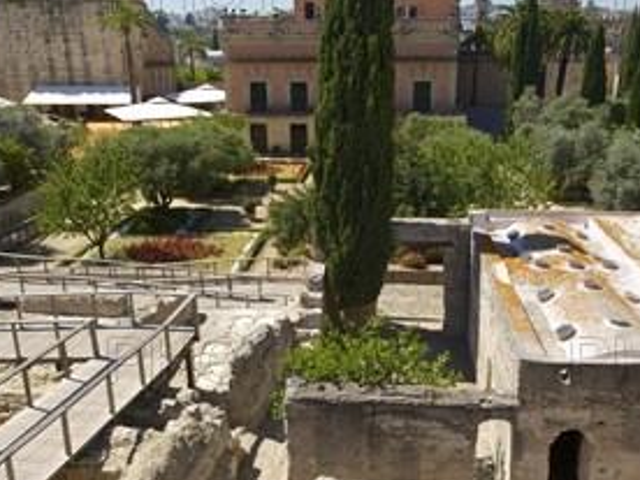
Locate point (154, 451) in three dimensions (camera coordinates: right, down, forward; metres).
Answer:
(-2.35, 3.00, 10.51)

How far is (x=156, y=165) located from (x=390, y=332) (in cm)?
1404

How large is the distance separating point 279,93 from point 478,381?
2933 cm

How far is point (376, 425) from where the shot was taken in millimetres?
12536

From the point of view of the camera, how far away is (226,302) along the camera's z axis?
1926cm

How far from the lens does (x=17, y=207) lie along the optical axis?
96.0ft

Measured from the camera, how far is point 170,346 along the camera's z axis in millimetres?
13229

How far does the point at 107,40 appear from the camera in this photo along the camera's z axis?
53.5 meters

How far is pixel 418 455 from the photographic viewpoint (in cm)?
1261

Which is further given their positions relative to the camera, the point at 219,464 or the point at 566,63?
the point at 566,63

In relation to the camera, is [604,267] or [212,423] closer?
[212,423]

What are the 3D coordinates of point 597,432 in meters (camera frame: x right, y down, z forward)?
(4.75, 3.29, 12.51)

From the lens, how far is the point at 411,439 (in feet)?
41.1

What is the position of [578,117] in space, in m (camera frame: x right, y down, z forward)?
(12.75, -6.06, 36.00)

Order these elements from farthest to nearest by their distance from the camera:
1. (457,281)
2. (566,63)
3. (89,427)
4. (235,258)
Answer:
(566,63)
(235,258)
(457,281)
(89,427)

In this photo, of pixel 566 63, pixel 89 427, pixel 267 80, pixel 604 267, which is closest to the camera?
pixel 89 427

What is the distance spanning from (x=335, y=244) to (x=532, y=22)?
1189 inches

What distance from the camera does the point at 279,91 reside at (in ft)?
142

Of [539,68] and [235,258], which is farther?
[539,68]

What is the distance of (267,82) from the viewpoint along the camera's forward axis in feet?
142

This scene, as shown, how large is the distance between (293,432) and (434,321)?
9858 millimetres

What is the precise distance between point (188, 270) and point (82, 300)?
4870 mm

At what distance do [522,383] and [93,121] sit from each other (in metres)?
45.7
